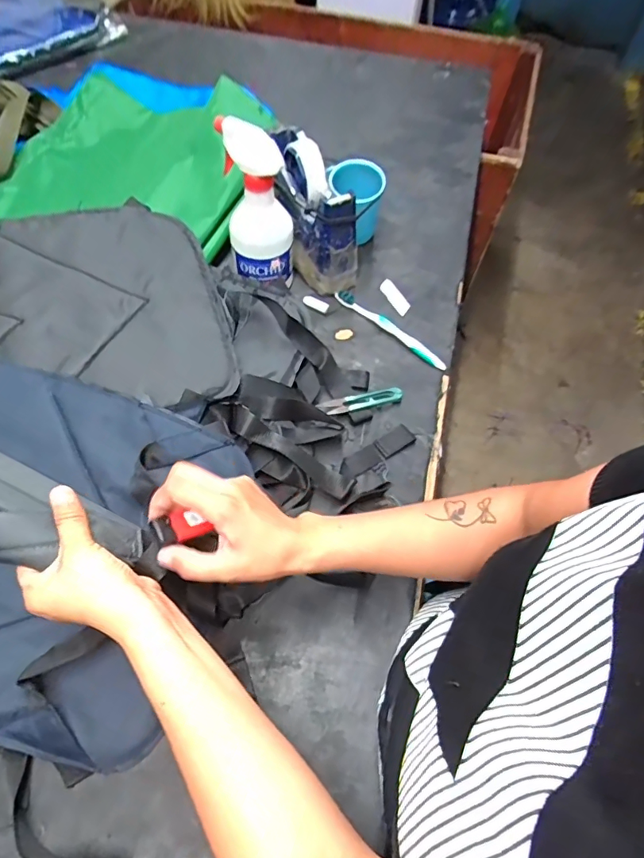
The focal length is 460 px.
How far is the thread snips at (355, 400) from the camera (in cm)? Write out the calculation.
Edge pixels: (318, 409), (403, 394)
Real size across the line of sight ≈ 10.2 cm
Size in the image = √((403 − 318)² + (409 − 394)²) = 86 px
Depth = focal length × real size ÷ size in the image = 460 × 10.2 ÷ 86 = 54.6 cm
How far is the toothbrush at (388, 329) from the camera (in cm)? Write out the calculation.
Edge pixels: (336, 293), (446, 368)
Real size across the line of sight ≈ 17.4 cm
Size in the image = √((446 − 336)² + (368 − 293)²) = 133 px
Depth = focal length × real size ÷ size in the image = 460 × 17.4 ÷ 133 = 60.2 cm
